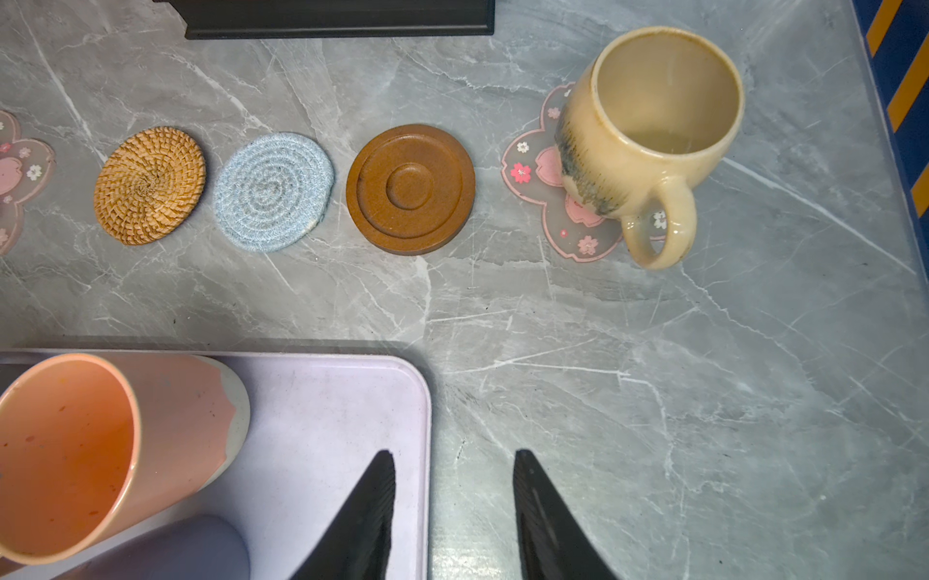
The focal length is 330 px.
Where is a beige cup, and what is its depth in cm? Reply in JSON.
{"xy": [653, 111], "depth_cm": 24.3}
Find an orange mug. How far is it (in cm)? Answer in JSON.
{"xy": [124, 429], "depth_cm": 22.4}
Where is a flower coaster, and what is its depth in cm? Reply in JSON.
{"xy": [582, 234], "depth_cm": 26.3}
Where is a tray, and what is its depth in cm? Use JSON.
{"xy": [353, 401], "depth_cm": 24.7}
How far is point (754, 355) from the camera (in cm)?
23.8
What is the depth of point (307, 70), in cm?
31.9
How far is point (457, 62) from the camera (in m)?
0.31
